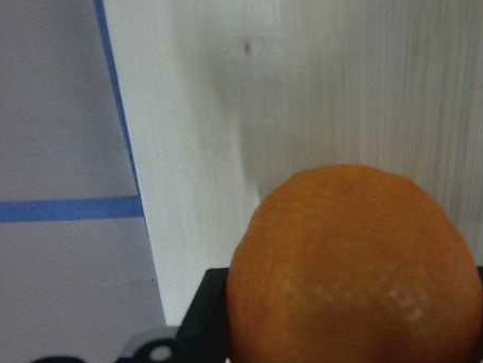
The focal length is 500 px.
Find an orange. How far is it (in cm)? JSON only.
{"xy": [353, 274], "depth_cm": 11.9}
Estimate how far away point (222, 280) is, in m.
0.141
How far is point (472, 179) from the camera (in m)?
0.173
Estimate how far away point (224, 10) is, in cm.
15.3
